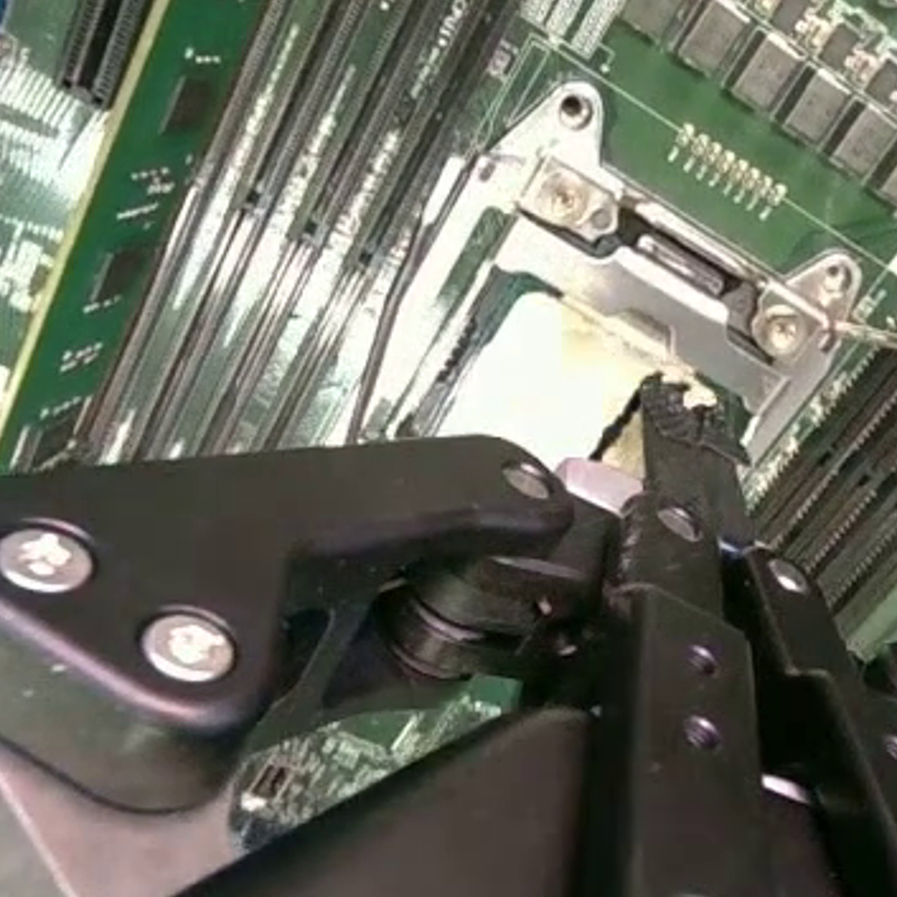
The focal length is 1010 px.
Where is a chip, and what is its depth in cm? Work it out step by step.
Location: (768, 72)
Endpoints: (746, 103), (785, 44)
Size in pixels = sqrt((785 - 746)^2 + (103 - 44)^2) = 71 px
Real size: about 1.1 cm
Depth = focal length * real size / size in pixels = 1010 * 1.1 / 71 = 15.6 cm
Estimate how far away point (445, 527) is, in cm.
10.0
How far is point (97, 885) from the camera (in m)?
0.062
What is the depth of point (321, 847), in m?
0.065
